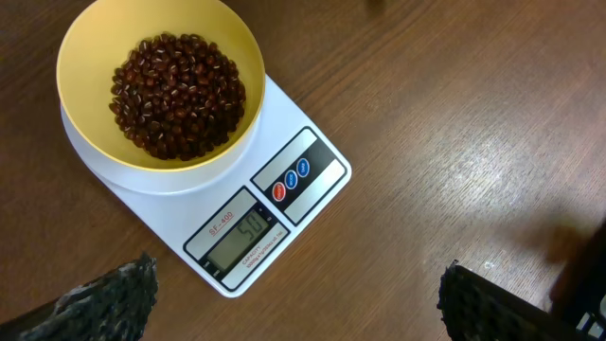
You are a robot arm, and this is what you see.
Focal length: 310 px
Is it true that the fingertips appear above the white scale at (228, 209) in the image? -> no
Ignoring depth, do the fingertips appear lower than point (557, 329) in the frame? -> no
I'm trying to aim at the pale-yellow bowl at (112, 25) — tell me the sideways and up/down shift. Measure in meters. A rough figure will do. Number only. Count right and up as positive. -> (-0.12, 0.07)
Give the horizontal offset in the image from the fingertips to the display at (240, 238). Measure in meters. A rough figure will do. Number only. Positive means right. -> -0.05
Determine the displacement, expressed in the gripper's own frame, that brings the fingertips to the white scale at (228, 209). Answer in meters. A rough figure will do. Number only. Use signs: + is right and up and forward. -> (-0.06, -0.06, 0.14)
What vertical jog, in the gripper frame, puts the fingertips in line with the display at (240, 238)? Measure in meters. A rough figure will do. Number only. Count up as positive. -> -0.09
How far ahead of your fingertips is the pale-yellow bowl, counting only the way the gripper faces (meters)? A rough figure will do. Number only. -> 0.15
